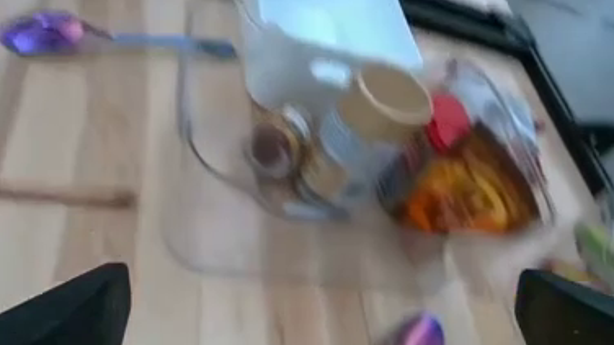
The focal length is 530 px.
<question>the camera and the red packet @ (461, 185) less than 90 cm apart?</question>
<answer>Yes.</answer>
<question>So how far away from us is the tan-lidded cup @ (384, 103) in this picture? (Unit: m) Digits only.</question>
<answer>0.359</answer>
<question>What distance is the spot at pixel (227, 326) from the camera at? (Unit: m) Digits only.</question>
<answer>0.331</answer>
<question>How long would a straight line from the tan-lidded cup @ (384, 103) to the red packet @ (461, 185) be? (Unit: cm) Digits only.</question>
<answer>8.8</answer>
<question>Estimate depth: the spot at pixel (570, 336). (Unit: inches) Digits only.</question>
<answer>3.6</answer>
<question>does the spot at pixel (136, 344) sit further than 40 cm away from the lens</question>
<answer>No.</answer>
